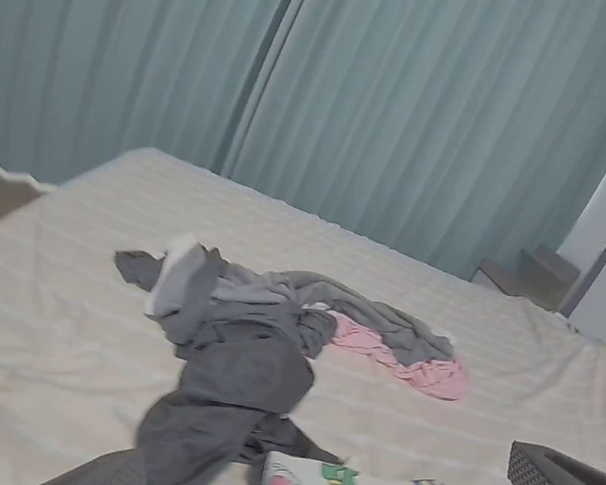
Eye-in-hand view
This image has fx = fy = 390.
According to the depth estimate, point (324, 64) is 1.46 metres from the camera.
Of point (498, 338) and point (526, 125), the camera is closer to point (498, 338).
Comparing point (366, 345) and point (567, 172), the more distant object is point (567, 172).
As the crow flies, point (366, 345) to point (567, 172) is 1.62 metres.
